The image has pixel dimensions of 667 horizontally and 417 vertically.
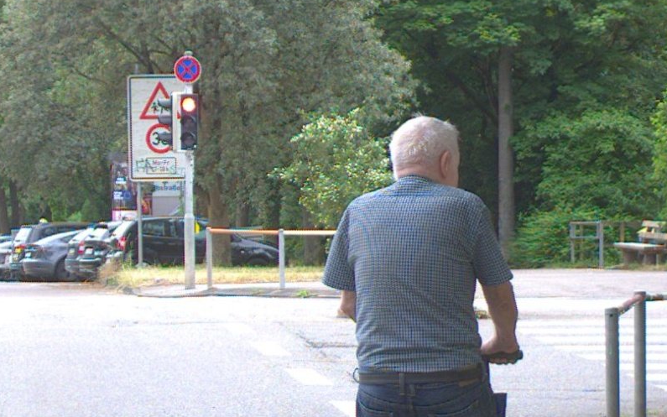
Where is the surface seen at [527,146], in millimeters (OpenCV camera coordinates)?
(4300, -1372, 63757)

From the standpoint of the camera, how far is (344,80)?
53971mm

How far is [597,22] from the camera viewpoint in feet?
206

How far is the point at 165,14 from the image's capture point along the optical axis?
52.9 metres

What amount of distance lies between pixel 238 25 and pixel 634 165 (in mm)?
12639

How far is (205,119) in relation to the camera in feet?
178

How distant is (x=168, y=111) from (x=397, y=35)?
15.1 feet

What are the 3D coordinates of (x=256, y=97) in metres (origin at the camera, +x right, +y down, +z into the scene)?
(-1.45, -2.07, 54.40)

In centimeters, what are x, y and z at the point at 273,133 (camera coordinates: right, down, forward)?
(-111, -138, 5362)

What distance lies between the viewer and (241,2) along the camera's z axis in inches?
2028

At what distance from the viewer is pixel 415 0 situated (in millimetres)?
53938

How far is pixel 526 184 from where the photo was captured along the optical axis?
6377 cm

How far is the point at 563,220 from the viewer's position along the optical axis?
202 ft

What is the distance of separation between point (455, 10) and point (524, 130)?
142 inches

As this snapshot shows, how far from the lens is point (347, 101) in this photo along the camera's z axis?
54.0m
